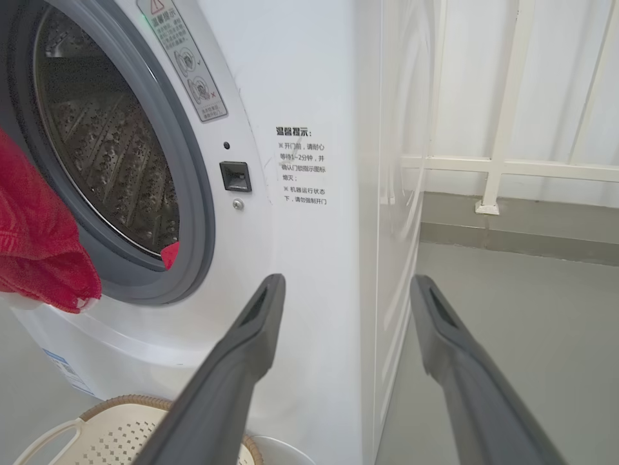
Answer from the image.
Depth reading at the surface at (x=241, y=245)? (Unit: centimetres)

About 27.6 centimeters.

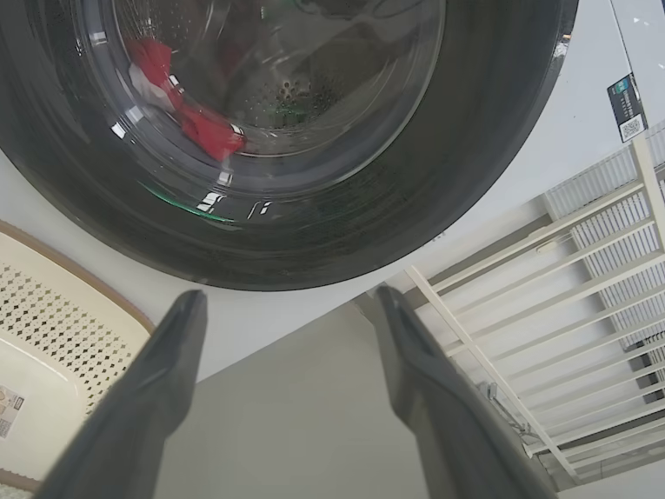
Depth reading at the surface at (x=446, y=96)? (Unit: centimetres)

About 38.5 centimeters.

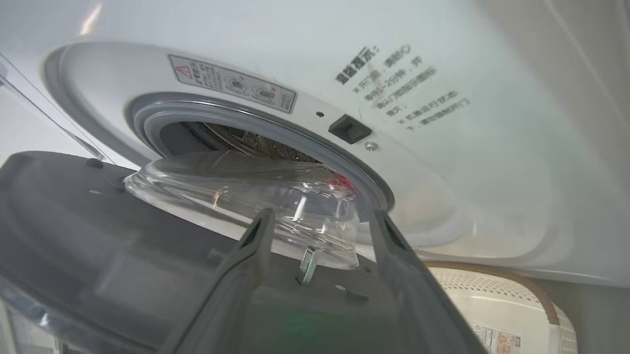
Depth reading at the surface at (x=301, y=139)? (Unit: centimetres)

About 18.7 centimeters.

